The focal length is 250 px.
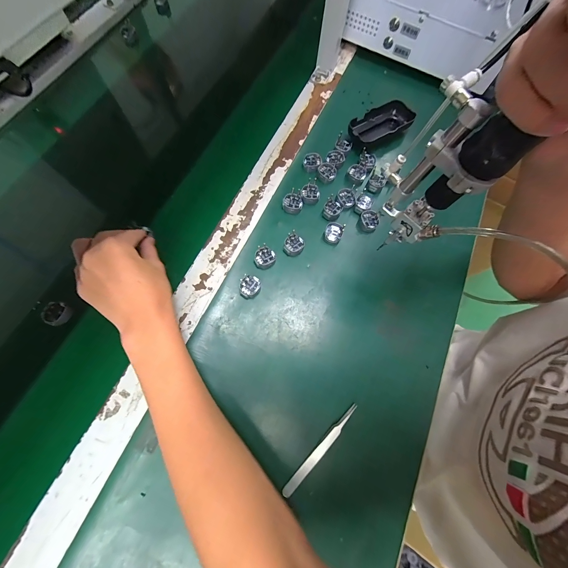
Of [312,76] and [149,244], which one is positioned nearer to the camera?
[149,244]

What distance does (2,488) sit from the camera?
0.289m

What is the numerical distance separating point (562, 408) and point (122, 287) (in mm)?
405

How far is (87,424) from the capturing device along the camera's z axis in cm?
36.0

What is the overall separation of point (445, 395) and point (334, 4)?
2.194ft

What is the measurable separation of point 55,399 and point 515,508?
525 millimetres

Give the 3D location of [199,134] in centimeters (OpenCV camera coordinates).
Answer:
(-27.2, -48.2, 81.6)

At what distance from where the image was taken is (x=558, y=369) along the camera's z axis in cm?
23.6

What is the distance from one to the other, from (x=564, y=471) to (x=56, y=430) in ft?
1.732

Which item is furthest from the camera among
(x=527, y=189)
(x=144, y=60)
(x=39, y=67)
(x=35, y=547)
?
(x=144, y=60)

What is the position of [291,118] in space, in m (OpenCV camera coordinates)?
(0.013, -0.280, 0.429)

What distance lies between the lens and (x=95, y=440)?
0.271 meters

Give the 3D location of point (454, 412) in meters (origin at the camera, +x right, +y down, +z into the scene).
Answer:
(0.257, 0.194, 0.382)

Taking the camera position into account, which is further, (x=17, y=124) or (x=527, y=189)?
(x=17, y=124)

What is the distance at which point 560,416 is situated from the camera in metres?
0.204

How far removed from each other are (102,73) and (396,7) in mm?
632

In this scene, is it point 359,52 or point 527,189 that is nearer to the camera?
point 527,189

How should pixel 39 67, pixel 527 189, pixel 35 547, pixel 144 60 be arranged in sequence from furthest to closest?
pixel 144 60 > pixel 39 67 > pixel 35 547 > pixel 527 189

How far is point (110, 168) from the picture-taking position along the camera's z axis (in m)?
0.687

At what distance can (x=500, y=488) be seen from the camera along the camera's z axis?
0.232 metres

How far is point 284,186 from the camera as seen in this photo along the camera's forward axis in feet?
1.266

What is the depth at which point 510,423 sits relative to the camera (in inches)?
9.83

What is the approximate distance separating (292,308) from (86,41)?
622 mm
